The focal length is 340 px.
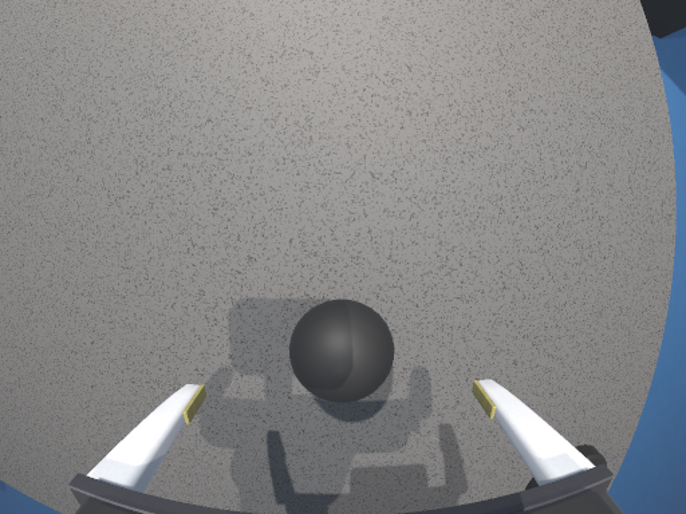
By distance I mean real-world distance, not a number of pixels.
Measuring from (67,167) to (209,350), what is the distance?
0.580 ft

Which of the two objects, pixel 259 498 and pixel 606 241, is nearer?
pixel 606 241

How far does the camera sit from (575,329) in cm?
20.6

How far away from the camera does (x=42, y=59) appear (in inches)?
6.85

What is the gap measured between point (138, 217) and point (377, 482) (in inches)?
10.41

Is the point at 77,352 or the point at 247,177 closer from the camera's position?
the point at 247,177

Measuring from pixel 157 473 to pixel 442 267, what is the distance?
0.299 m

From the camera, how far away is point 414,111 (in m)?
0.185

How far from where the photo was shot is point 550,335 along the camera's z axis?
0.207m

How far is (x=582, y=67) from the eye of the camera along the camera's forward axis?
0.176 m

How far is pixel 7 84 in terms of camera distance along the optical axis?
17.6 centimetres

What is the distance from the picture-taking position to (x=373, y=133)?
188mm

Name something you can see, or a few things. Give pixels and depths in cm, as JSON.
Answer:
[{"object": "ball", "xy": [342, 351], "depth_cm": 15.1}]

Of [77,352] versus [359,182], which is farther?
[77,352]

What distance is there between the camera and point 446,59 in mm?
179

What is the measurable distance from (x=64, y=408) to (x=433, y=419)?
0.333 metres

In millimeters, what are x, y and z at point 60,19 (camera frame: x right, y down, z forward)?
(-247, -208, 168)

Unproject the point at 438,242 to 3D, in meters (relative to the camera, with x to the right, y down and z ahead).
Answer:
(0.057, -0.008, 0.197)
